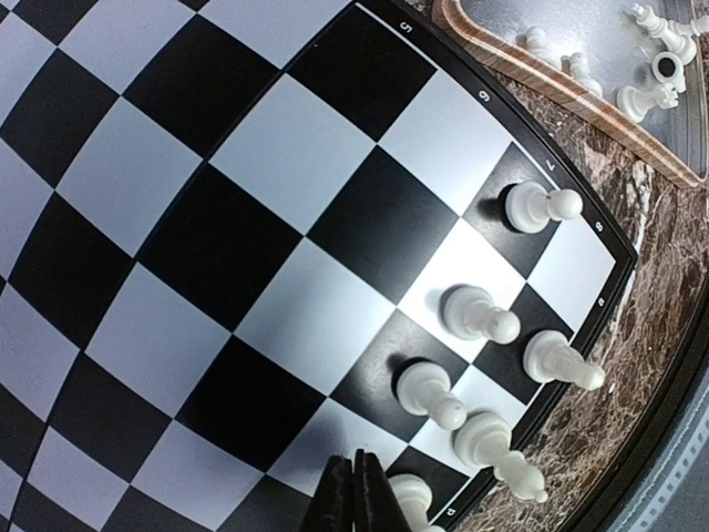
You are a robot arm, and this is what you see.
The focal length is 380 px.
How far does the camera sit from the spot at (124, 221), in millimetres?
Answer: 87 mm from the camera.
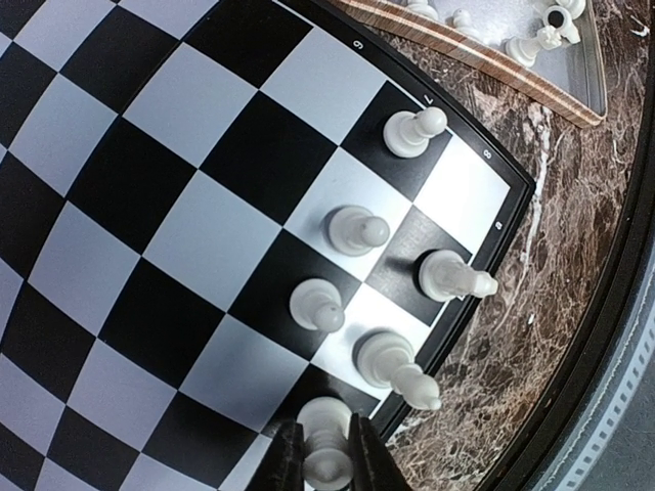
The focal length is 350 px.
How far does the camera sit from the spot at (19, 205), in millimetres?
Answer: 86 mm from the camera.
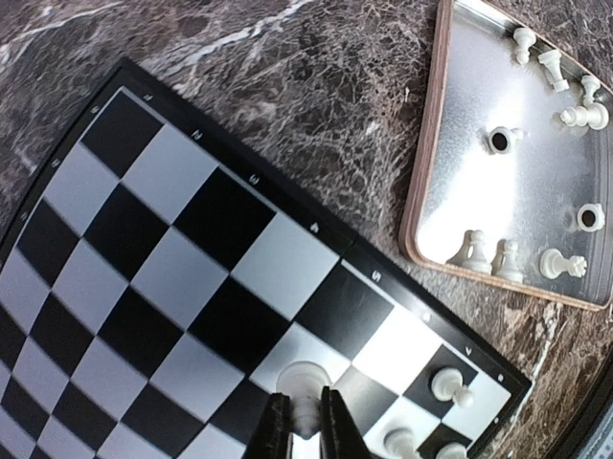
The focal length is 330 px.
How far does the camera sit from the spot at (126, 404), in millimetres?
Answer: 125 mm from the camera.
